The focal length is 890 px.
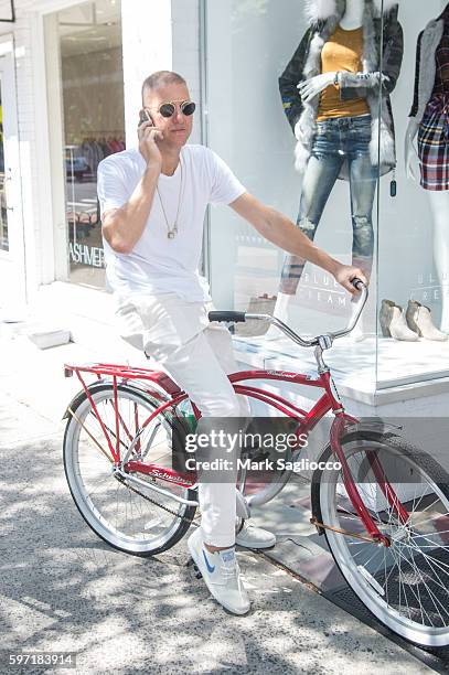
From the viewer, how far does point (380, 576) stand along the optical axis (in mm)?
3617

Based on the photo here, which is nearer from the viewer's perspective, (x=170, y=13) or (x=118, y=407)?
(x=118, y=407)

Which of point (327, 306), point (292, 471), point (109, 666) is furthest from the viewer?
point (327, 306)

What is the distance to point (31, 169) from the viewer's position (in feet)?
26.9

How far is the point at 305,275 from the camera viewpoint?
561cm

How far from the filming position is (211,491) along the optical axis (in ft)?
11.0

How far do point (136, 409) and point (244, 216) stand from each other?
0.95 metres

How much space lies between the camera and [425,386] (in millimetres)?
4586

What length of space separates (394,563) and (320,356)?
38.1 inches

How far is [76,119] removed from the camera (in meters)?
8.03

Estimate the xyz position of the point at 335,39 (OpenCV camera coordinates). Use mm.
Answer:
(656, -1756, 5238)

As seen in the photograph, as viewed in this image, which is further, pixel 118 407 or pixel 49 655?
pixel 118 407

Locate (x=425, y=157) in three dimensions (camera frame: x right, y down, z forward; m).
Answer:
(1.29, -1.16, 5.71)

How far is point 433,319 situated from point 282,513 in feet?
5.89

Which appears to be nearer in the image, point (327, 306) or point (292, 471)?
point (292, 471)

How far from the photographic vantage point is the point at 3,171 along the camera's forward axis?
9422 millimetres

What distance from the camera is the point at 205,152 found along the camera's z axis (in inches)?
139

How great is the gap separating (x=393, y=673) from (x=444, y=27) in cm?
407

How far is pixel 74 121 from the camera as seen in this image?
318 inches

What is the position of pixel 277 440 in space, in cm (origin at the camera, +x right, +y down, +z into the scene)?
(22, 42, 362)

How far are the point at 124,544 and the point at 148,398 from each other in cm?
72

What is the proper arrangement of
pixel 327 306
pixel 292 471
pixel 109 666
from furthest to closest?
pixel 327 306 > pixel 292 471 > pixel 109 666

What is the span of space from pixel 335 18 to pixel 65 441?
2988 mm
